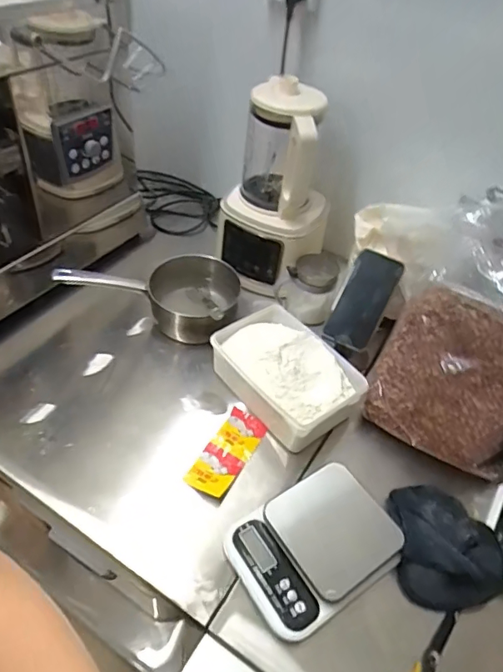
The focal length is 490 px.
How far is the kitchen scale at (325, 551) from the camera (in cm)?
61.6
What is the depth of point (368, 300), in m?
0.800
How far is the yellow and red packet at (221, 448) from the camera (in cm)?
71.4
